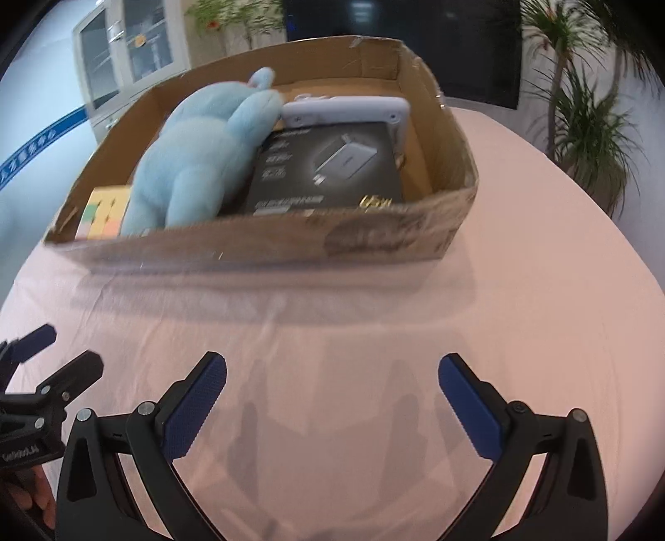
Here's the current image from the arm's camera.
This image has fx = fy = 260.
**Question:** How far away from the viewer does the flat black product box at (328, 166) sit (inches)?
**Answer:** It's roughly 6.5 inches from the lens.

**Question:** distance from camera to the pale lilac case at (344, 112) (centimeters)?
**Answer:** Approximately 17.9 centimeters.

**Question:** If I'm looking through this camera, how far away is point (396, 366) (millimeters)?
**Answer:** About 140 millimeters from the camera.

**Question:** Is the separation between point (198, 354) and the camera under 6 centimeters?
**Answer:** no

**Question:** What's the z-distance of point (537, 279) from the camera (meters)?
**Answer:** I'd say 0.170 meters.

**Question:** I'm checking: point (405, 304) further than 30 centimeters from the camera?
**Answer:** no

